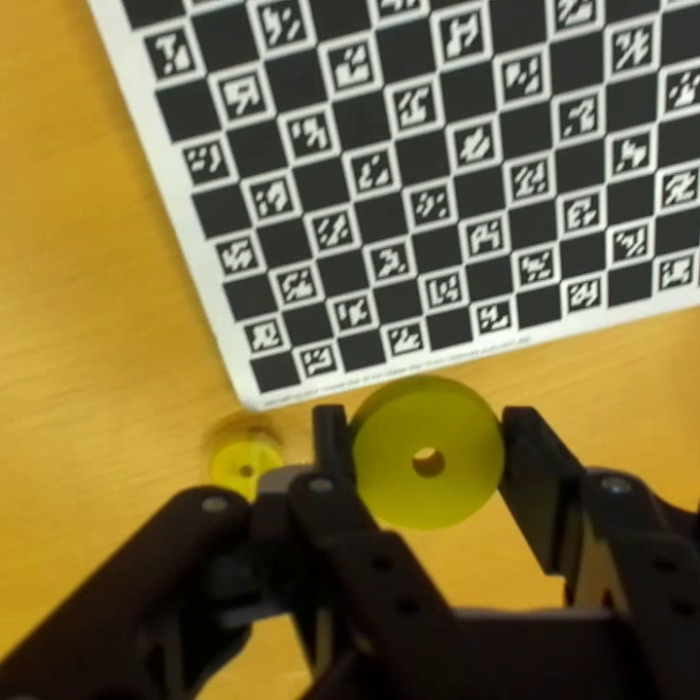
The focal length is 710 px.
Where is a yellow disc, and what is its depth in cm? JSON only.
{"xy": [426, 436], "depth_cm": 16.2}
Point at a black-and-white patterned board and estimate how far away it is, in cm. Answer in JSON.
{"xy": [473, 178], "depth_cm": 27.9}
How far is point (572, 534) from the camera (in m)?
0.13
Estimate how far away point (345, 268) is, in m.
0.30
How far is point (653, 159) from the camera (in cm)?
28.1
